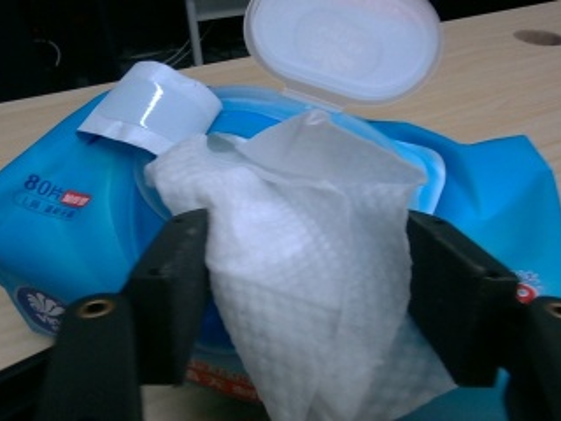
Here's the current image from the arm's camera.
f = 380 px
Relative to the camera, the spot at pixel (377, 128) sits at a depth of 16.8 cm.
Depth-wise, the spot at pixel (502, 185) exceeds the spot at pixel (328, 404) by 6.5 cm.
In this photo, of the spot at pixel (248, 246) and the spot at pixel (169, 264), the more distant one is the spot at pixel (248, 246).
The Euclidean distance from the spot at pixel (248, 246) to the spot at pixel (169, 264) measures 2.4 cm.
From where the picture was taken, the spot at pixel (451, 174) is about 14.6 cm away.
